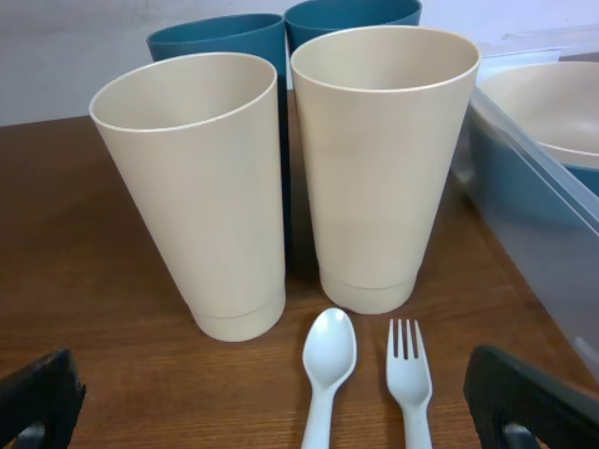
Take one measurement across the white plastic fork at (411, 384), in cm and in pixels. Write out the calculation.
Real size ≈ 2.5 cm
Edge pixels: (387, 384), (431, 384)
Size in pixels = 431 - 387 = 44 px
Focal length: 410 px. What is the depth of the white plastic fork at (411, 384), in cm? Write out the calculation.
Distance = focal length · real size / size in pixels = 410 · 2.5 / 44 = 23.3 cm
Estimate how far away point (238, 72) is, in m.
0.224
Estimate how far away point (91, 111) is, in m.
0.181
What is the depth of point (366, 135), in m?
0.186
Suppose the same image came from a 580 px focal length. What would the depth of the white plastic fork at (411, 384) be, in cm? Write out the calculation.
Distance = focal length · real size / size in pixels = 580 · 2.5 / 44 = 33.0 cm
